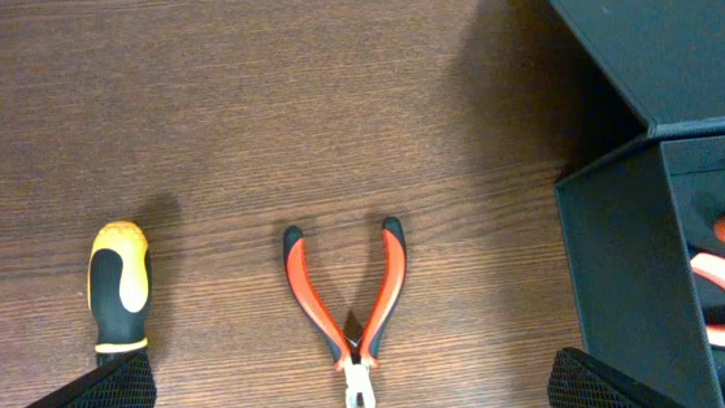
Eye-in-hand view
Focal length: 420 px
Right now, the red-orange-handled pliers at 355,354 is 5.5in from the gripper tips.
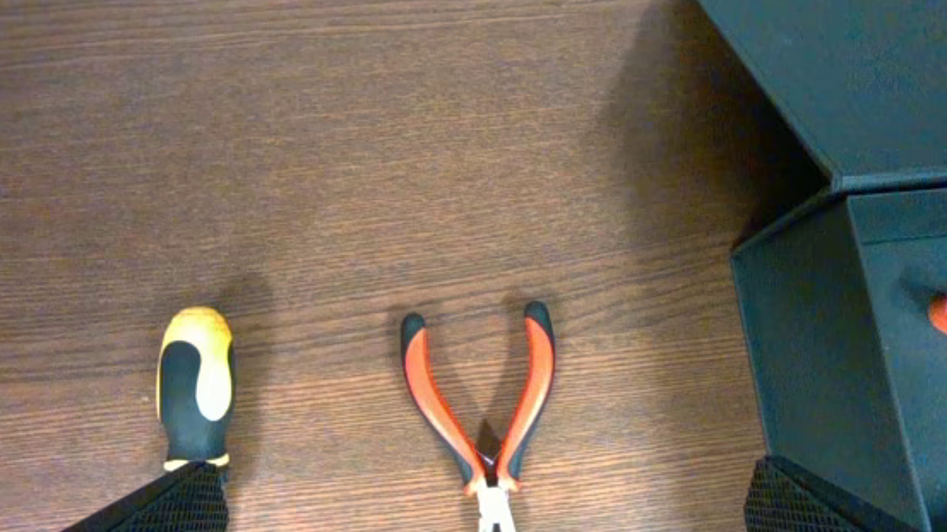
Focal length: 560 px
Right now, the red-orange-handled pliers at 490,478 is 5.9in from the gripper tips.
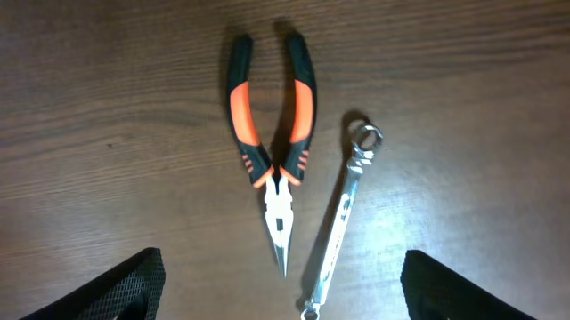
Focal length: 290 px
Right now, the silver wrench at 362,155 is 4.7in from the gripper tips.
